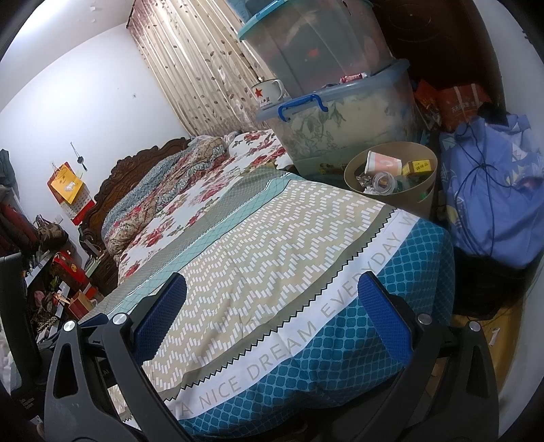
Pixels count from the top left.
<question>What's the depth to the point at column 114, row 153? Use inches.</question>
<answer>72.1 inches</answer>
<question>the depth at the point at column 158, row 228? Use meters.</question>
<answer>1.117 meters</answer>
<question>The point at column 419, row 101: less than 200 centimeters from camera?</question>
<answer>yep</answer>
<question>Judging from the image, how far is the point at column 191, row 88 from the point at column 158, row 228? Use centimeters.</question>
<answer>150.3 centimeters</answer>
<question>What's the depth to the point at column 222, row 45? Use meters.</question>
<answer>1.136 meters</answer>
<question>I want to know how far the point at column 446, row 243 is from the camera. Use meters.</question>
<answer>0.204 meters</answer>
